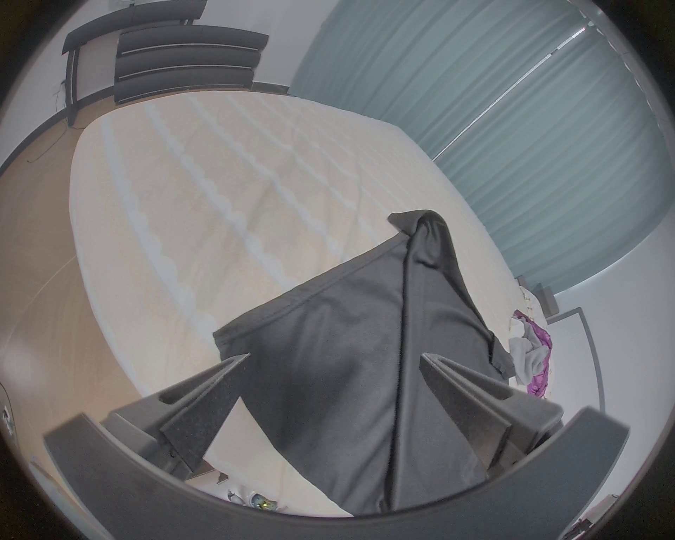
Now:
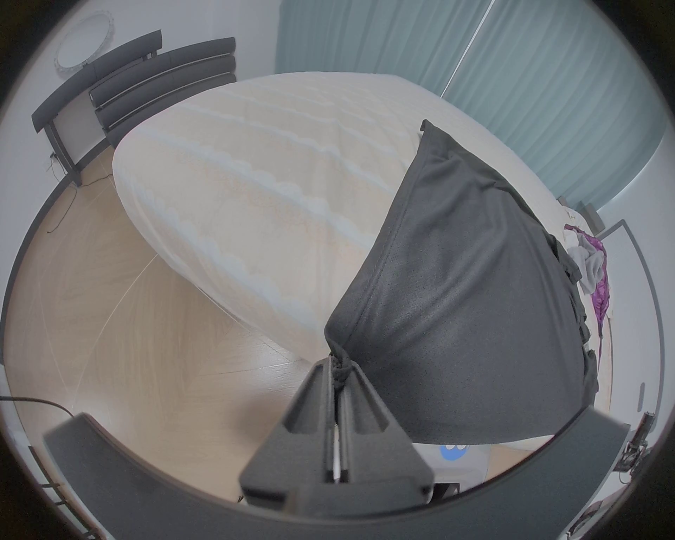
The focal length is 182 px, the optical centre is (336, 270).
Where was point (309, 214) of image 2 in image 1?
[174, 305]
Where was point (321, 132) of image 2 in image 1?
[247, 188]
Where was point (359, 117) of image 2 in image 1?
[309, 173]
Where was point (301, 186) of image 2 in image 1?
[181, 266]
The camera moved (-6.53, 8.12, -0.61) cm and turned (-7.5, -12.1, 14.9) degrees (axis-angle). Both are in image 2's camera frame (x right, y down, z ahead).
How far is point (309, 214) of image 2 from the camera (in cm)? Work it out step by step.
In image 1: (174, 305)
Lens distortion: too large to triangulate
Estimated depth ≈ 13.9 cm
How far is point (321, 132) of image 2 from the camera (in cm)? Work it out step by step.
In image 1: (247, 188)
Lens distortion: too large to triangulate
Estimated depth ≈ 19.3 cm
